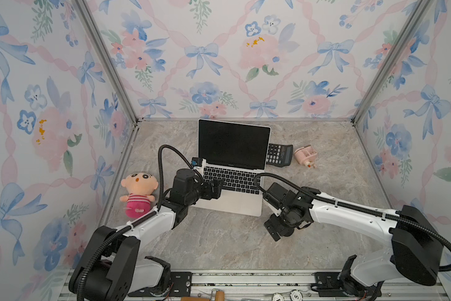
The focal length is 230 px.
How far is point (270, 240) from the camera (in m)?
0.848
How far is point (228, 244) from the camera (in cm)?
84.0
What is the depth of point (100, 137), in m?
0.971
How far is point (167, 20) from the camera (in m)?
0.882
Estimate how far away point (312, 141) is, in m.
1.144
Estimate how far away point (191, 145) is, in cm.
111.7
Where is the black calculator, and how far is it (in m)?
(276, 154), 1.061 m
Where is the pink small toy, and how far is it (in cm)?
(306, 154), 102.4 cm
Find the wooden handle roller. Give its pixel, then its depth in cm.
(217, 298), 71.5 cm
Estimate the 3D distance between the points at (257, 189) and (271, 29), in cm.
64.0
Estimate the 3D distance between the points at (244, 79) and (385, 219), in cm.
80.3
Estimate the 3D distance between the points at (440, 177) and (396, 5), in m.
0.619
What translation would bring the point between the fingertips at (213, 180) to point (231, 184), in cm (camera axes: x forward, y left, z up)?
8.2, -6.9, -3.1
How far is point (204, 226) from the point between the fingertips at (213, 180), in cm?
17.7
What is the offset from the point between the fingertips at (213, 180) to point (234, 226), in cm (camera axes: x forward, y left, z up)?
-1.7, -8.1, -17.3
